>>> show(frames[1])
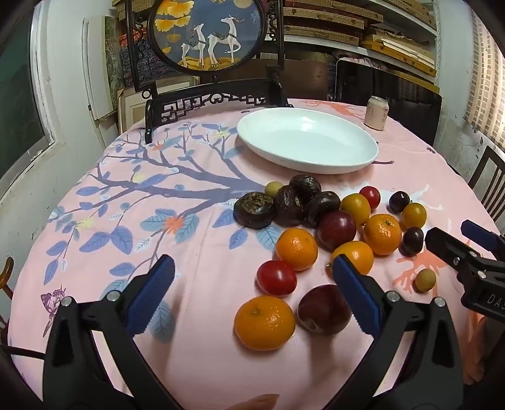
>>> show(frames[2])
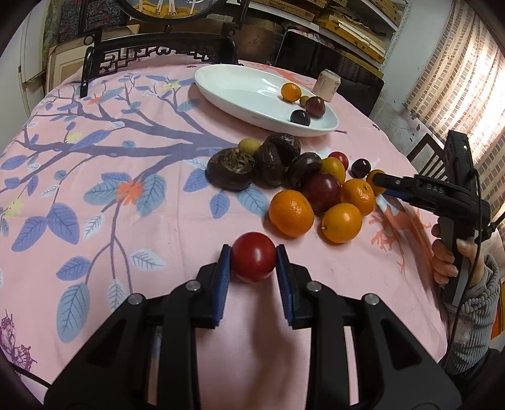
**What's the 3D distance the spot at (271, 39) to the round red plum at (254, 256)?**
Approximately 128.3 centimeters

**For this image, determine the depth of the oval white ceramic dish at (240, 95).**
Approximately 30.3 centimeters

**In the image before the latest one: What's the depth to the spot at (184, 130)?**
Approximately 40.2 centimeters

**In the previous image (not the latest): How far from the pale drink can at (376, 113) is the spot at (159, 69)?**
Approximately 139.2 centimeters

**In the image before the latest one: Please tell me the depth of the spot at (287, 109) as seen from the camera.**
Approximately 40.6 centimeters

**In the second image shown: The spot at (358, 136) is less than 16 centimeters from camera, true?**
No

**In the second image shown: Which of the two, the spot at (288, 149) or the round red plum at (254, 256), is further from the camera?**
The spot at (288, 149)

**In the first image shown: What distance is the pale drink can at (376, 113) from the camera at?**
Approximately 40.9 centimeters

